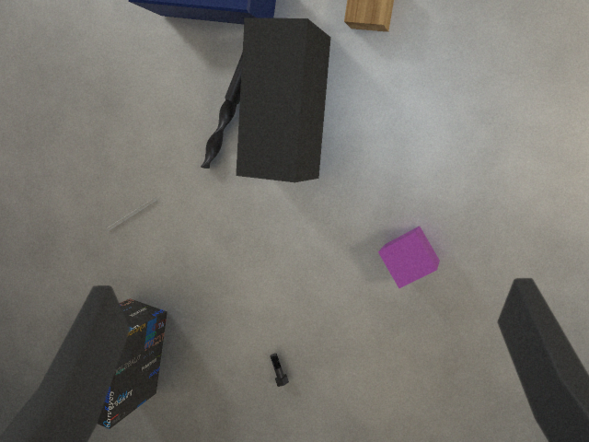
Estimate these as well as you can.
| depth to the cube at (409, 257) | 292 mm. |
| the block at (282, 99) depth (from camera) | 286 mm. |
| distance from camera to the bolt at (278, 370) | 360 mm. |
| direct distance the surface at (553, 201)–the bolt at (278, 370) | 227 mm. |
